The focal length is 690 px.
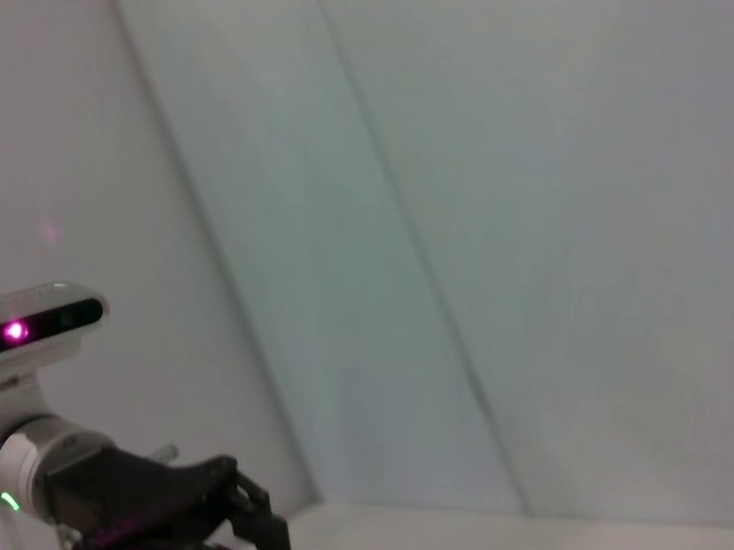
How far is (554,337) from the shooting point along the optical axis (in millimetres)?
587

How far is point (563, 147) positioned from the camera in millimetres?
528

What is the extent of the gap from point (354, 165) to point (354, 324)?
0.19 metres

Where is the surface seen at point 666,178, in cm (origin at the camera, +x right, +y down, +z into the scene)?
(19.9, -6.7, 47.7)

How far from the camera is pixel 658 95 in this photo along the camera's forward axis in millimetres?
464

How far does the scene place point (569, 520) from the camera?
2.093 feet

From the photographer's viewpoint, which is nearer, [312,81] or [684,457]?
[684,457]

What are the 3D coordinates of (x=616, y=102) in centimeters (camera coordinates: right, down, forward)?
(16.8, -12.1, 48.7)

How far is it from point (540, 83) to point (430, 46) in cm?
11.5

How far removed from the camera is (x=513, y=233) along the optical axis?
1.927ft

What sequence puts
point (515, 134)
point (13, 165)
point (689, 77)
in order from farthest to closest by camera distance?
1. point (13, 165)
2. point (515, 134)
3. point (689, 77)

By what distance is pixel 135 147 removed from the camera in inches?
36.32

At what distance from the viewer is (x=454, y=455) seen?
2.396ft

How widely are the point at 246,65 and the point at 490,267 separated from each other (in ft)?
1.28

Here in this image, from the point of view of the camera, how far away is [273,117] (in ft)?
2.60

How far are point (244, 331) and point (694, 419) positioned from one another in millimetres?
608

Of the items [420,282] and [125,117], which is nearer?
[420,282]

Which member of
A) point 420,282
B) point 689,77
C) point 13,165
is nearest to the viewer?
point 689,77

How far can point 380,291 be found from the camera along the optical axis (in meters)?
0.74

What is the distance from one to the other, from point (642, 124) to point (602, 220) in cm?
7.7

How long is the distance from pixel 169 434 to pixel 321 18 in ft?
1.75

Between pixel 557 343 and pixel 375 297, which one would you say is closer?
pixel 557 343

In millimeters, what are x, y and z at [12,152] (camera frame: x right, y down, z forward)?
(-431, -148, 834)
